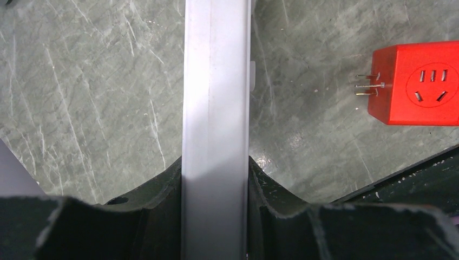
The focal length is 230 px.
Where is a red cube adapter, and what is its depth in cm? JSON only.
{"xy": [413, 86], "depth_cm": 16.6}
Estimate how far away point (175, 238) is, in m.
0.095
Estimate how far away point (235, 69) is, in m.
0.099
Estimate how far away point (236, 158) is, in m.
0.100
